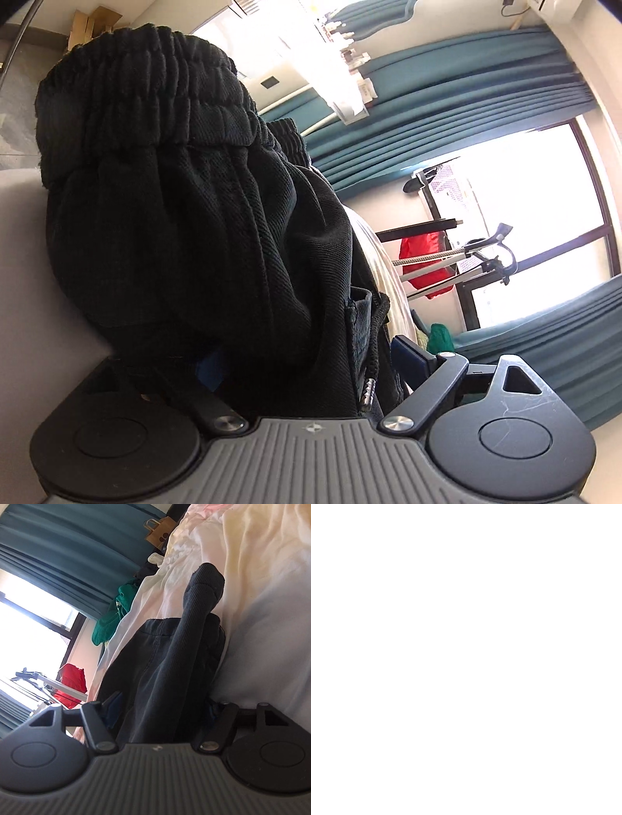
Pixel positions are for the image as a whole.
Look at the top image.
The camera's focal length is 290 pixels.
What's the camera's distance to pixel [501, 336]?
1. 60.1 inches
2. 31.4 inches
1

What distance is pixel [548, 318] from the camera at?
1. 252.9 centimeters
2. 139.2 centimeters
2

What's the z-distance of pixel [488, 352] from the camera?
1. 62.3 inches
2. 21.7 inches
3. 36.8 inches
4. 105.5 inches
1

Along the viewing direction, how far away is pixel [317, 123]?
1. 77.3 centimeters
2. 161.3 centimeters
2

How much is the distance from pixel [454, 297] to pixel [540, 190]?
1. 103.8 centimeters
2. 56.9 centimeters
1

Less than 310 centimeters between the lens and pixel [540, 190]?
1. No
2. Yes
2

